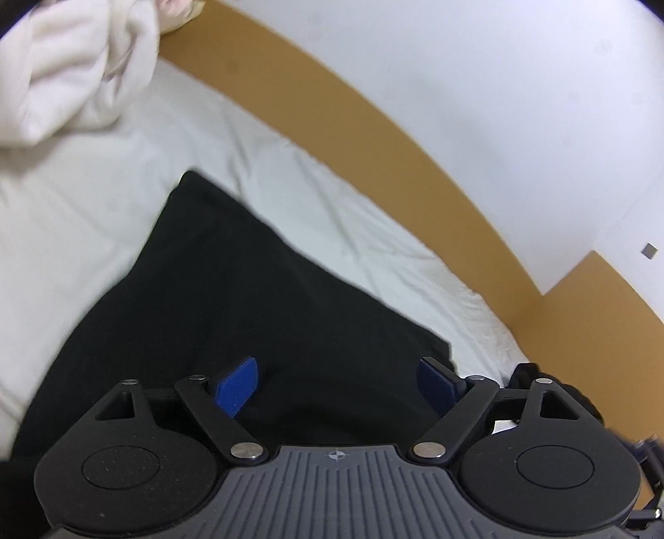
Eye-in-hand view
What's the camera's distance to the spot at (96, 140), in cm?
25.0 cm.
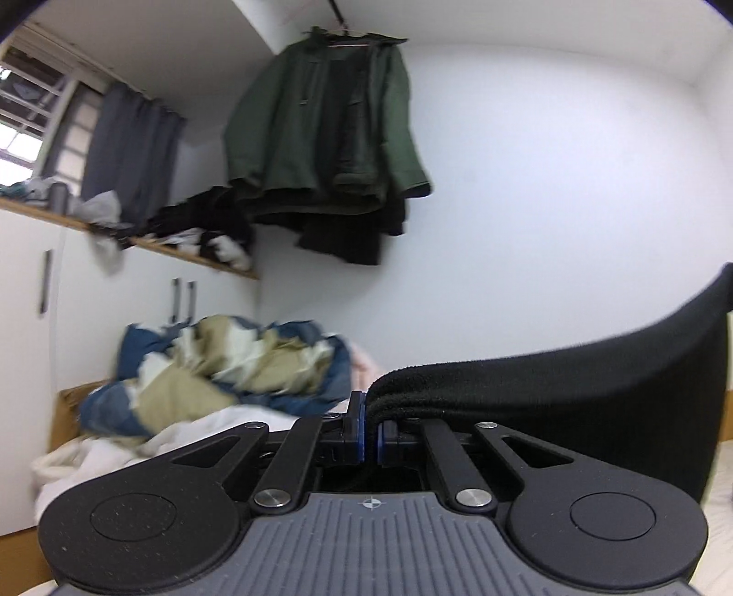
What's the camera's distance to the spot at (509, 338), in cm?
111.7 cm.
